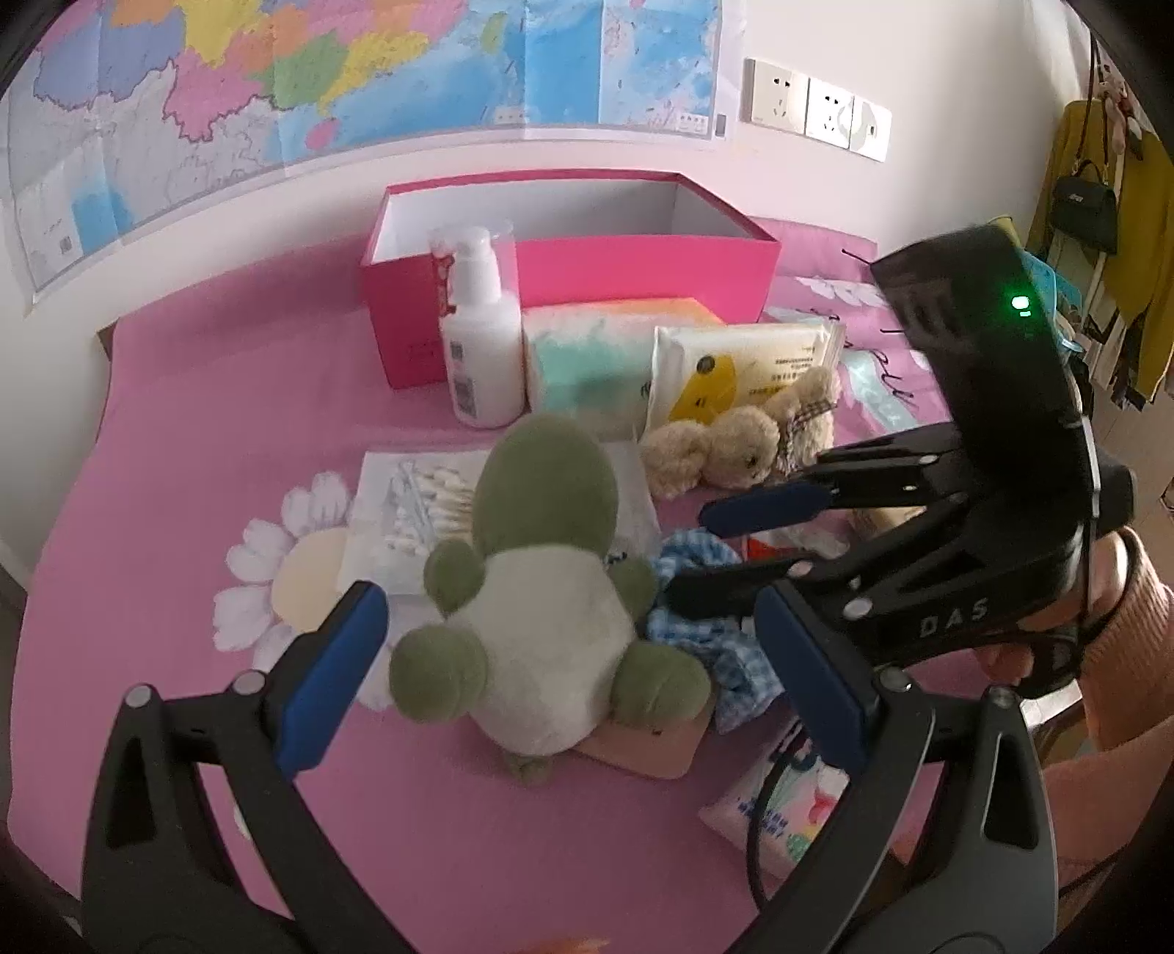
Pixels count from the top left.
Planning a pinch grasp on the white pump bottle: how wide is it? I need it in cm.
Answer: Close to 4.4cm.
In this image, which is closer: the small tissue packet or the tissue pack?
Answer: That would be the small tissue packet.
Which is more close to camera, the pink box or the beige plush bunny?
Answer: Should be the beige plush bunny.
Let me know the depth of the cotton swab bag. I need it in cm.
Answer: The cotton swab bag sits about 21.3cm away.
